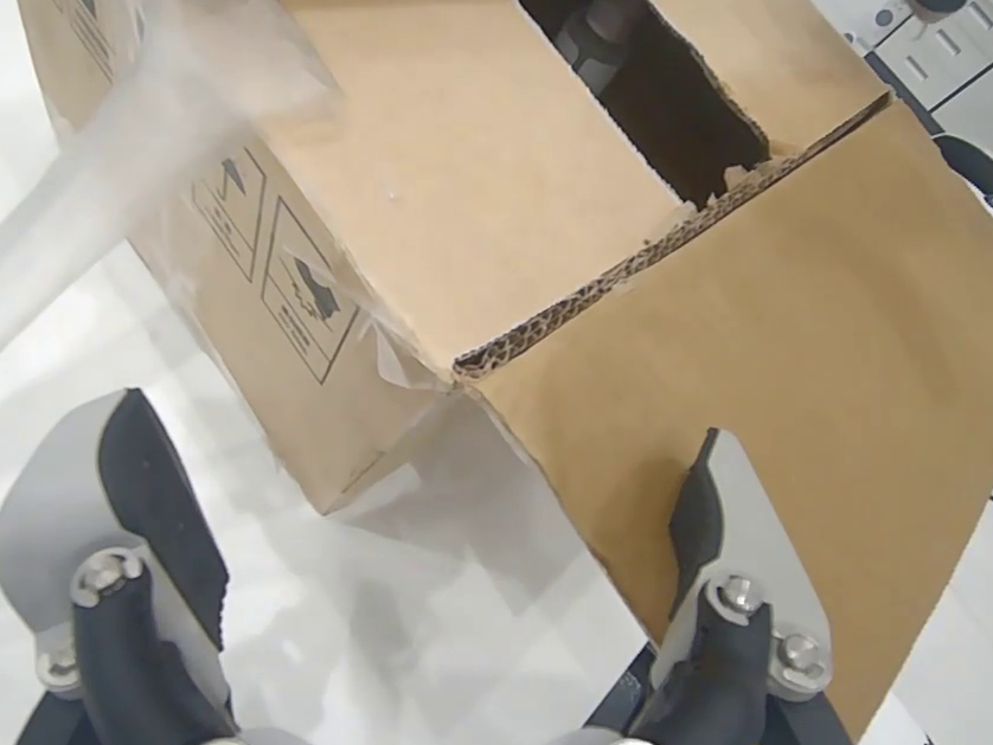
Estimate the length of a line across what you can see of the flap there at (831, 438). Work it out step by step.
Physical size ≈ 12.0 cm
Endpoints: (692, 242), (941, 592)
Apparent size = √((941 - 692)² + (592 - 242)²) = 430 px
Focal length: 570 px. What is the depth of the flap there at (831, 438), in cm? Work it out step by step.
Depth = focal length · physical size / apparent size = 570 · 12.0 / 430 = 15.9 cm
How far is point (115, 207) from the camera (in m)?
0.123
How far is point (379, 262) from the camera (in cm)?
12.4
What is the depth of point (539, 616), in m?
0.281
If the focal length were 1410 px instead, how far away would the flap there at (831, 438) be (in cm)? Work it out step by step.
Depth = focal length · physical size / apparent size = 1410 · 12.0 / 430 = 39.3 cm
